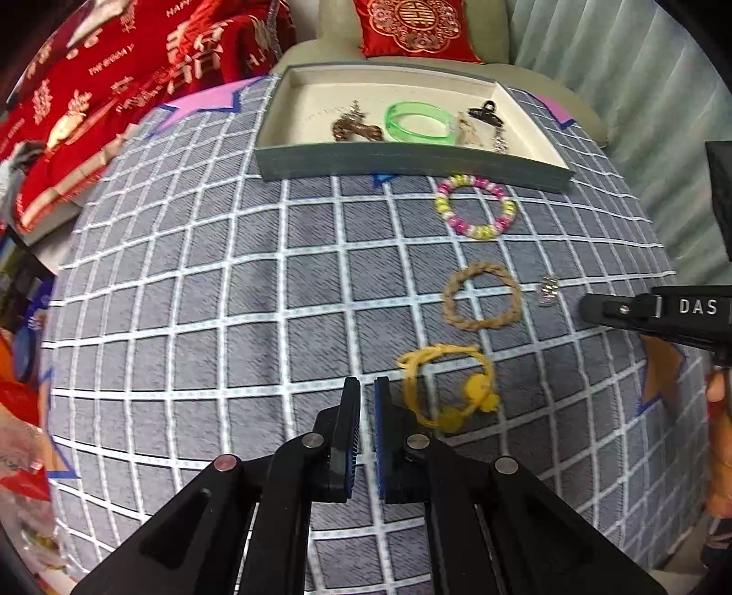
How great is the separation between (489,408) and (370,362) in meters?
0.074

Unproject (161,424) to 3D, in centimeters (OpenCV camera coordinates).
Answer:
(-12.8, 6.9, 12.9)

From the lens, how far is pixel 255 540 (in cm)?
4.0

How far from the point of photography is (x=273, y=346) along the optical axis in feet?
0.505

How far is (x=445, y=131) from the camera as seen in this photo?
0.239m

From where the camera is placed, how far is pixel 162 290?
16.2cm

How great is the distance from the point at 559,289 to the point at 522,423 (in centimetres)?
10.7

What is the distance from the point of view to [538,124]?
22.9 cm

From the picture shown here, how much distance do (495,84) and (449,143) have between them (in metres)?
0.203

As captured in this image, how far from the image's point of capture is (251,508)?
0.061 meters

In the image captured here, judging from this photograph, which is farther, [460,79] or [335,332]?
[460,79]

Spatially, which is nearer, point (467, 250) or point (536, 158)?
point (467, 250)

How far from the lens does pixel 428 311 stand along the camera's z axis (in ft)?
0.550

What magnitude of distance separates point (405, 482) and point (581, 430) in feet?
0.529

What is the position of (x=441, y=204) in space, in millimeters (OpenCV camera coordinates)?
(54, -81, 194)

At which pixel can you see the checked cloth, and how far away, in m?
(182, 298), 0.161 m

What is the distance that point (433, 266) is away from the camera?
180 mm

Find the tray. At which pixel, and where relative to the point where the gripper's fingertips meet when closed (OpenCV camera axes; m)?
(411, 163), offset (0.034, -0.153, 0.067)

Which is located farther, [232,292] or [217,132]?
[217,132]

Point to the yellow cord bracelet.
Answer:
[446,387]
